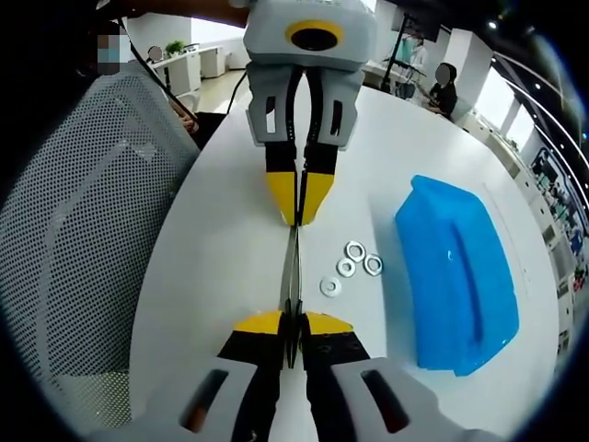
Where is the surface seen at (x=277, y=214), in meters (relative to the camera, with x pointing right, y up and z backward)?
(-0.017, 0.009, -0.170)

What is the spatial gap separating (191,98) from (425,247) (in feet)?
3.527

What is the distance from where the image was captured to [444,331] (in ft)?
0.290

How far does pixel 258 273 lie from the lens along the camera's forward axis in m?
0.138

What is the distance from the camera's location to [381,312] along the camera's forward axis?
0.424 feet

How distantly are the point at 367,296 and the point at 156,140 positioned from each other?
25.9 centimetres

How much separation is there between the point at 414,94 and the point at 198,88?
329.3 cm

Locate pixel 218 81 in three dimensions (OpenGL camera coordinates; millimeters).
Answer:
(-1416, 2593, -2605)

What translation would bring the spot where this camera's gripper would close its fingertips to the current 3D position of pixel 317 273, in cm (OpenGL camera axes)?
(1.1, 2.5, -1.8)

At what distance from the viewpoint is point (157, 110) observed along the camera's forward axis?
146 mm

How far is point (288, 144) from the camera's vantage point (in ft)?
0.413

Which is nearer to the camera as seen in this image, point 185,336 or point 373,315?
point 185,336

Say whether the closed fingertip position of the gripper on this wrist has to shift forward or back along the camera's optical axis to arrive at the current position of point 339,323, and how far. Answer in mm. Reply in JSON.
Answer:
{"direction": "back", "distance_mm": 36}

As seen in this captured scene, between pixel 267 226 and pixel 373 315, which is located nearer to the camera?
pixel 373 315

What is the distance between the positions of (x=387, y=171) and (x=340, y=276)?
0.545 ft

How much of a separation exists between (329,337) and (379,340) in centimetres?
7.1

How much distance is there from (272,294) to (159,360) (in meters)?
0.103

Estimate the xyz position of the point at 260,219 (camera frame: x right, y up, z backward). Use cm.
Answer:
(-3.1, 0.4, -16.5)

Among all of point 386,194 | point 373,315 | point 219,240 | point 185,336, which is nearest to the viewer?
point 185,336

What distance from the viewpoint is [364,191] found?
0.202 m

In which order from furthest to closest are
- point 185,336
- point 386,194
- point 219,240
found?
point 386,194 → point 219,240 → point 185,336

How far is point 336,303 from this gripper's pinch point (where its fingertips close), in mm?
26

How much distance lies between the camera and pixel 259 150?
22.2 centimetres

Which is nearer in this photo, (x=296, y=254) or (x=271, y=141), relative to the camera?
(x=271, y=141)

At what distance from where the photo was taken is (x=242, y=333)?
7.7 cm

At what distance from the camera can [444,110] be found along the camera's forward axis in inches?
53.87

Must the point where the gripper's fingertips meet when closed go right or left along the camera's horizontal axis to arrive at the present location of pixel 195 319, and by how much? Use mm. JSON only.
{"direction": "left", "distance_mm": 75}
